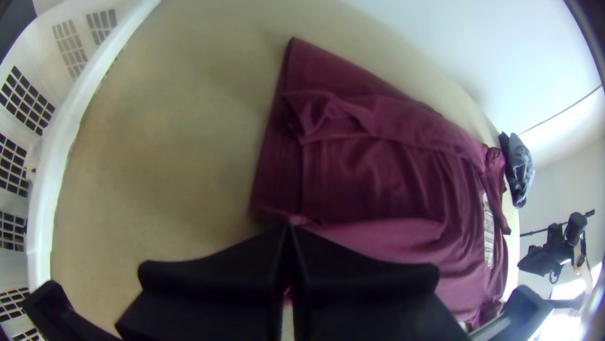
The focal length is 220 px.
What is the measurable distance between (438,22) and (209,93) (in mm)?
621

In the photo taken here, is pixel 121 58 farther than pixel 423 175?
No

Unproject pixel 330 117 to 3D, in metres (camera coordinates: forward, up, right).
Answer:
(0.169, 0.046, 0.035)

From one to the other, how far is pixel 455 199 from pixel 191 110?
0.351 meters

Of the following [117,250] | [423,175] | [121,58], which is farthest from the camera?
[423,175]

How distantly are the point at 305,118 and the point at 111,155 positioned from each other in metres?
0.153

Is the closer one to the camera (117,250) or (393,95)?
(117,250)

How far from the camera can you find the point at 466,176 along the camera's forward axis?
290 mm

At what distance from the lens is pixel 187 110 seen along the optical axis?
0.159 meters

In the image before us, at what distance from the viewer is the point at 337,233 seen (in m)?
0.152

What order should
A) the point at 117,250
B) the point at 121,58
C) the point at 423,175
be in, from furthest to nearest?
the point at 423,175
the point at 121,58
the point at 117,250

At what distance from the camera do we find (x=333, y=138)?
19.5cm

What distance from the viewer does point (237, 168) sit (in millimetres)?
161

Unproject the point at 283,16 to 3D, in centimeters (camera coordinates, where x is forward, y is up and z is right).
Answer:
(23.7, 21.3, -0.5)

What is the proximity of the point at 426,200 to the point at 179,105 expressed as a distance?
0.907ft

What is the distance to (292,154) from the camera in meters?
0.178

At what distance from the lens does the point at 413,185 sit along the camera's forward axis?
0.222 m

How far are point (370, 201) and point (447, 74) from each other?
1.661 feet

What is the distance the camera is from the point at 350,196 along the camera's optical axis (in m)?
0.187

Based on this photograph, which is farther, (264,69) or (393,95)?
(393,95)

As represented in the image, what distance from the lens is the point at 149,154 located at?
0.457 ft

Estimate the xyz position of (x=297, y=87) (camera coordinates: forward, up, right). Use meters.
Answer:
(0.201, 0.085, 0.010)

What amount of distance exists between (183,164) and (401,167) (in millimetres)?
218
